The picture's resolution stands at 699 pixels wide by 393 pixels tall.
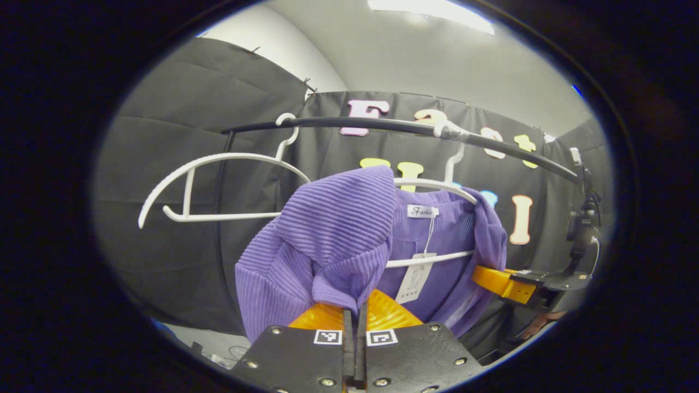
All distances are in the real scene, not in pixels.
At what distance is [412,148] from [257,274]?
97.9cm

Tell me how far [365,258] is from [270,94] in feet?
4.14

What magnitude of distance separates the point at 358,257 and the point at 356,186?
0.177ft

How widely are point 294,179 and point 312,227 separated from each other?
958 mm

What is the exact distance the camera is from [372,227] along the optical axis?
0.11m

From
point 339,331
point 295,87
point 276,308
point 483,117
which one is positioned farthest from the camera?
point 295,87

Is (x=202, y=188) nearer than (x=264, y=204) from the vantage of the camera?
Yes

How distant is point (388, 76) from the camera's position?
5.847 ft

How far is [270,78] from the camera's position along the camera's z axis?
813mm

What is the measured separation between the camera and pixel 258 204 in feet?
3.11

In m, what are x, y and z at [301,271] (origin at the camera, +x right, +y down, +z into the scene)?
(-0.037, 0.062, 0.119)

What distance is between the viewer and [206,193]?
0.66 m

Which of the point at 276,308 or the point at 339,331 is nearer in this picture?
the point at 339,331

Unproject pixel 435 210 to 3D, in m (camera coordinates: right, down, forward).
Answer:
(0.113, 0.017, 0.210)

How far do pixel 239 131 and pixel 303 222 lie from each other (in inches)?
14.67

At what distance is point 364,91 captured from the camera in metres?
1.05

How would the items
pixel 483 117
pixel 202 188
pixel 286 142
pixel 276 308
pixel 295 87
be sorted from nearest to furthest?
1. pixel 276 308
2. pixel 286 142
3. pixel 202 188
4. pixel 483 117
5. pixel 295 87

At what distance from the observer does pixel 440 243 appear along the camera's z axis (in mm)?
211

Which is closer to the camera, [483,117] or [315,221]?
[315,221]

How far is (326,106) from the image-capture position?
3.594 ft

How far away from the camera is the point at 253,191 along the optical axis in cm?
91.2

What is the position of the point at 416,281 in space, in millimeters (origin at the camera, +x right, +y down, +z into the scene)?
(91, 126, 199)

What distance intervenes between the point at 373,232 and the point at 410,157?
895 millimetres
